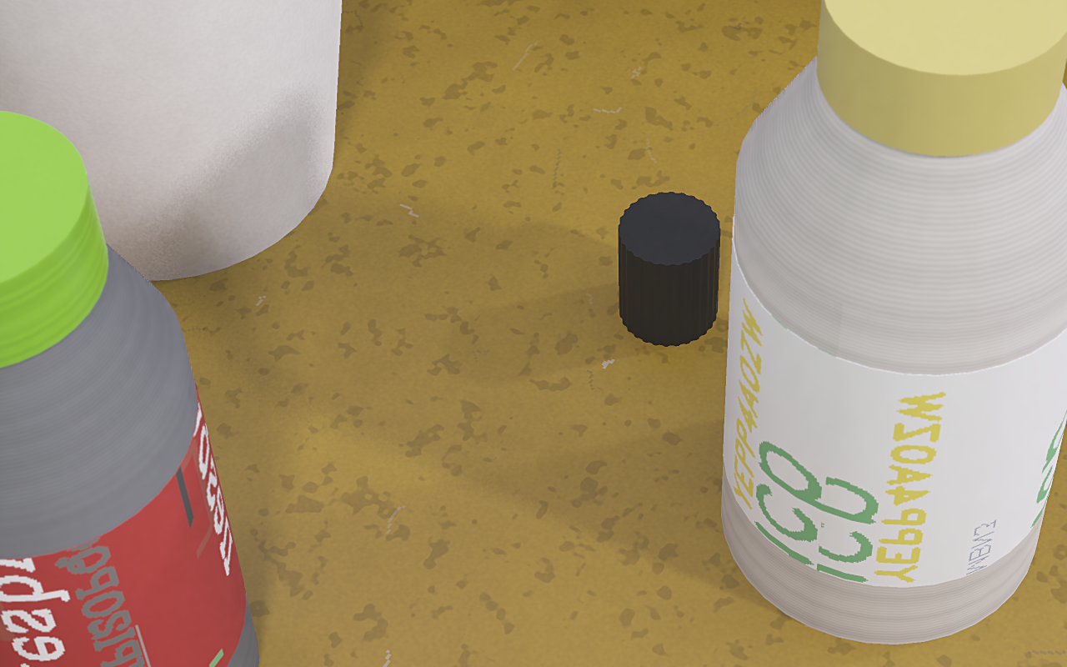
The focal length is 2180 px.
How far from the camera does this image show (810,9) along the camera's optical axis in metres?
0.417

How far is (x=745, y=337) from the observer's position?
11.58 inches

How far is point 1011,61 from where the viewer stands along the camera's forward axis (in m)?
0.251

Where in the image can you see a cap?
[668,268]

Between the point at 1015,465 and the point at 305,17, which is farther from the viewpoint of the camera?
the point at 305,17

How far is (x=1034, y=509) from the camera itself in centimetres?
31.2

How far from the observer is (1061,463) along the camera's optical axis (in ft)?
1.126

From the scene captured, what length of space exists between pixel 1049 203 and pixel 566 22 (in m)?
0.166

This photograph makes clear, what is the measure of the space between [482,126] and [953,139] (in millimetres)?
154

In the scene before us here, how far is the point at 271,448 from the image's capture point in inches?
13.83

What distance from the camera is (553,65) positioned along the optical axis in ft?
1.342

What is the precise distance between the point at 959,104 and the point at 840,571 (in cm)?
8.4

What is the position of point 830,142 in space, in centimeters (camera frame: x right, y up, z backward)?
(3.6, 2.3, -26.7)

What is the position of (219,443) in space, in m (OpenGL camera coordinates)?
(-0.051, -0.018, -0.352)

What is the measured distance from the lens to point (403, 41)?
41.5 cm

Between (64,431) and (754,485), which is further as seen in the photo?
(754,485)

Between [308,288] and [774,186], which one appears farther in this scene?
[308,288]
